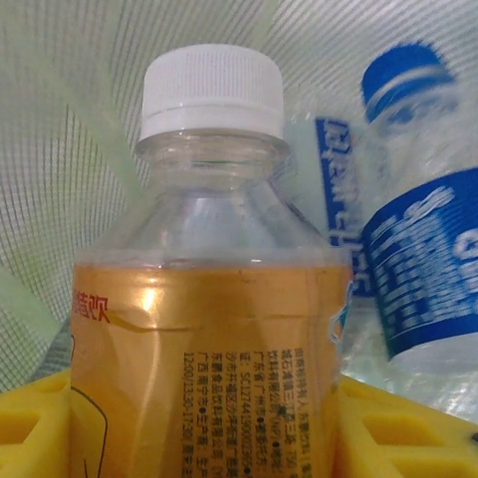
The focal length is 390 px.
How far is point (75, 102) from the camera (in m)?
0.155
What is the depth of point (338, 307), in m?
0.063
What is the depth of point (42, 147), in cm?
15.5
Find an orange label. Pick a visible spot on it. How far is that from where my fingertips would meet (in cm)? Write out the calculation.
Where the fingertips would meet: pixel (203, 393), depth ≈ 9.3 cm
Orange label: pixel (206, 367), depth ≈ 5.4 cm
Forward = object depth − fingertip depth = 5.4 − 9.3 = -3.9 cm
Right of the fingertips ≈ 0.0 cm
Down from the fingertips ≈ -1.9 cm
Total distance = √(forward² + right² + down²) = √((-3.9)² + 0.0² + (-1.9)²) = 4.3 cm
